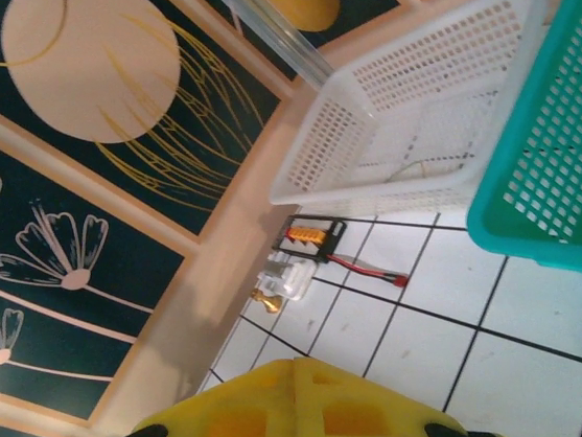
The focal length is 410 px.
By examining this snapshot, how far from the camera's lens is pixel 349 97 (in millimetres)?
681

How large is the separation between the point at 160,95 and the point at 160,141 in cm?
7.6

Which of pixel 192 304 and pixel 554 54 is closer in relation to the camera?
pixel 554 54

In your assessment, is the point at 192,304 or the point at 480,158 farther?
the point at 192,304

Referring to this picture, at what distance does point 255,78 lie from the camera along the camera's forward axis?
77.5cm

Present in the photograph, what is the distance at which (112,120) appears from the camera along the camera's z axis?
654 millimetres

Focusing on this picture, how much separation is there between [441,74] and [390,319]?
346mm

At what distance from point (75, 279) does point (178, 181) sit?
22.7 cm

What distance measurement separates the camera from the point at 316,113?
0.659 metres

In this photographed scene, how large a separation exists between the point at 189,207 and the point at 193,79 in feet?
0.726

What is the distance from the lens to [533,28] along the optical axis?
380mm

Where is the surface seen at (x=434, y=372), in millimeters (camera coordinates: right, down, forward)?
(134, 144, 383)

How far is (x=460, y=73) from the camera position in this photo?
0.556 m

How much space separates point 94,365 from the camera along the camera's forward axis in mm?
655

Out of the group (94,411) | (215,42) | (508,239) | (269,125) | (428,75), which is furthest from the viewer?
(269,125)

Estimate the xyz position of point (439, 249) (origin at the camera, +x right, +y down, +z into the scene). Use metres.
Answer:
(0.164, 0.034, 0.458)

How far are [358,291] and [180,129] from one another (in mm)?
416

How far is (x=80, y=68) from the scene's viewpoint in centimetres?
62.7

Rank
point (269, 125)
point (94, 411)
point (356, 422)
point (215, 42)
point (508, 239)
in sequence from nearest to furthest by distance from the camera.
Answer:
point (356, 422), point (508, 239), point (94, 411), point (215, 42), point (269, 125)

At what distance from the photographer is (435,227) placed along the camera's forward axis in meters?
0.481

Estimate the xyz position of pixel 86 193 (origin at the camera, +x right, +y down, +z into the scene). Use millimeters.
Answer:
(-321, -38, 639)

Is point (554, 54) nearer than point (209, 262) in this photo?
Yes

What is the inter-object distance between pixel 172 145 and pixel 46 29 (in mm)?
242
